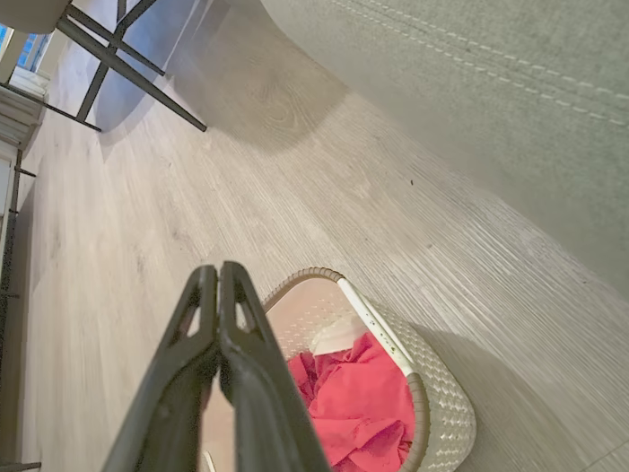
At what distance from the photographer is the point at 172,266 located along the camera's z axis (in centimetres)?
101.2

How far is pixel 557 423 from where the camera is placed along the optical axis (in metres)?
0.457

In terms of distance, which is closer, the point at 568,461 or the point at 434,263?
the point at 568,461

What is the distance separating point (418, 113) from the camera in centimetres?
31.5

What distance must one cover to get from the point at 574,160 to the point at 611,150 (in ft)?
0.059

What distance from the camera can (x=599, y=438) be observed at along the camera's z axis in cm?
43.4

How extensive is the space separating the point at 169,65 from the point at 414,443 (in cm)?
139.3

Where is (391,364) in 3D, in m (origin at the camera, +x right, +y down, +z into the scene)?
(0.078, 0.135, 0.509)

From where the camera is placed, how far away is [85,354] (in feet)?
3.986

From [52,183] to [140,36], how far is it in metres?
0.972

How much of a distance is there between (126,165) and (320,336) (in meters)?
1.137

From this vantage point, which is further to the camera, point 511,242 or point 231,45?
point 231,45

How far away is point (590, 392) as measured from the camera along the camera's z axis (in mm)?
449

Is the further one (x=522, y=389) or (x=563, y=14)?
(x=522, y=389)

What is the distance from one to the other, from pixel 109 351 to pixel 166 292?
0.939ft

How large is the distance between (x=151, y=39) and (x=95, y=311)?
1.080m

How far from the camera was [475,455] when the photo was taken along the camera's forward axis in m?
0.492

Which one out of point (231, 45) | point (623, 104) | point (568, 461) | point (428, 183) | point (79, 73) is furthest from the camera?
point (79, 73)

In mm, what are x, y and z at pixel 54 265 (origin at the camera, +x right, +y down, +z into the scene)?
(-1081, 131, 1697)

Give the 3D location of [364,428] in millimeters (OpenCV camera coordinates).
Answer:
(47, 191, 477)

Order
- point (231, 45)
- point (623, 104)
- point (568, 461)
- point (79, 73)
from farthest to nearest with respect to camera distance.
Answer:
point (79, 73) → point (231, 45) → point (568, 461) → point (623, 104)

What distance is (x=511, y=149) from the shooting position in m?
0.246

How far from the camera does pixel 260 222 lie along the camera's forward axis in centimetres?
83.0
